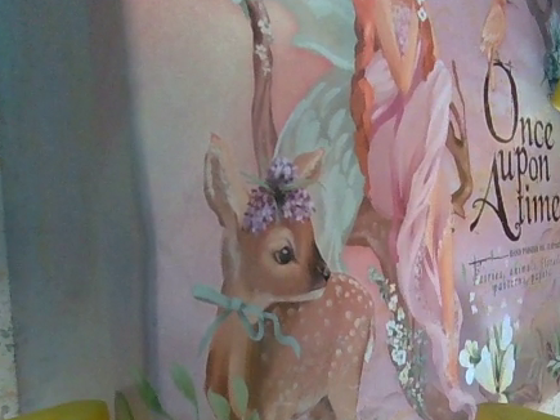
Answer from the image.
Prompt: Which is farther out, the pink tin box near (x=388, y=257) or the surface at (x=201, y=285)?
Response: The pink tin box near (x=388, y=257).

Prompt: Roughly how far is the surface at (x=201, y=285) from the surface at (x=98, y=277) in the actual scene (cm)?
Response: I get 2.1 cm.

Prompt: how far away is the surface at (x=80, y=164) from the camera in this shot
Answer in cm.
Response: Somewhere near 9.3 cm.

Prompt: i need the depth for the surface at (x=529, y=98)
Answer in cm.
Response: 18.2 cm or so.

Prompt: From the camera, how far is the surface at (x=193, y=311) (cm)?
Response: About 8.1 cm.

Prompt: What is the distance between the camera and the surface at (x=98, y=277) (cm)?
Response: Close to 9.0 cm.

